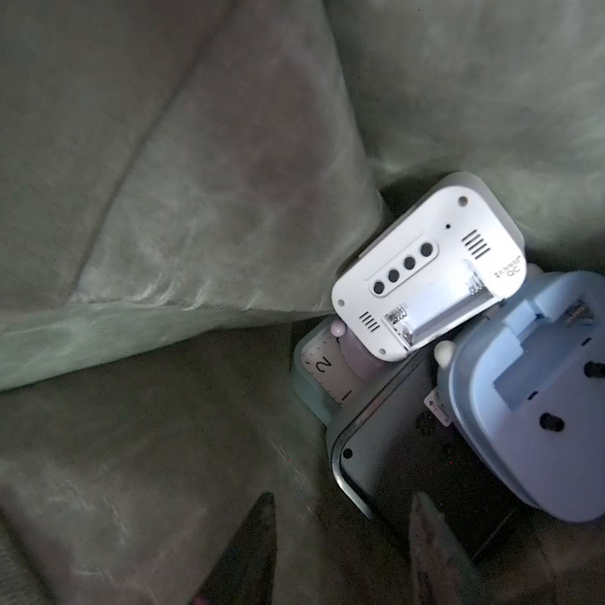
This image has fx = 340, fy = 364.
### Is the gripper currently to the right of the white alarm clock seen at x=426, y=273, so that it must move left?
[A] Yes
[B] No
B

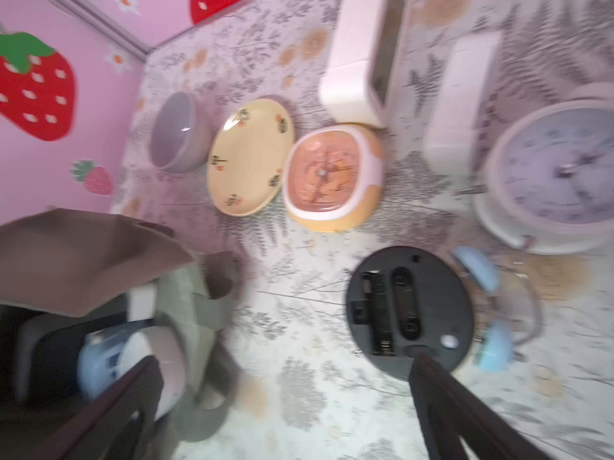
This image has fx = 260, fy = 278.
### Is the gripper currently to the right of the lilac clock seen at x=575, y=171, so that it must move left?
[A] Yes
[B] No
B

